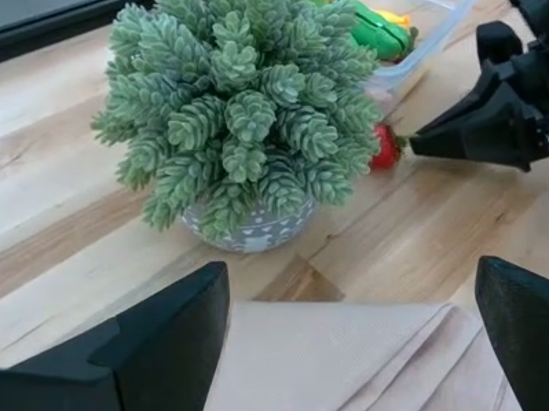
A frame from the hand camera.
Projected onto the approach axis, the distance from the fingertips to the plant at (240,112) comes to 85 mm.
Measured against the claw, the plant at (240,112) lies left.
